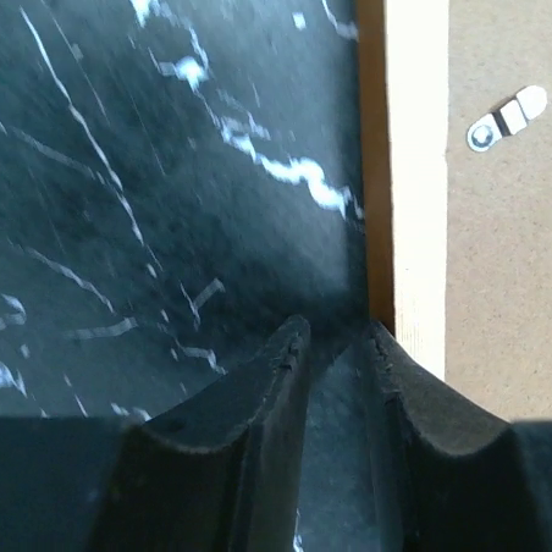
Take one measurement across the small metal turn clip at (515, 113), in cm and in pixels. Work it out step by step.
True size ≈ 2.6 cm
Opposite edges: (469, 146), (546, 92)
Apparent size = √((546 − 469)² + (146 − 92)²) = 94 px
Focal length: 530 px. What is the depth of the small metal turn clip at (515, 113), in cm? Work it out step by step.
Depth = focal length × true size / apparent size = 530 × 2.6 / 94 = 14.7 cm
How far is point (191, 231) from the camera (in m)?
0.133
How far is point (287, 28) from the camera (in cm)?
12.4
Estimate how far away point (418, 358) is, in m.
0.152
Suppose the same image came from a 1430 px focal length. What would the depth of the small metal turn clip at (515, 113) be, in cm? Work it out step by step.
Depth = focal length × true size / apparent size = 1430 × 2.6 / 94 = 39.6 cm
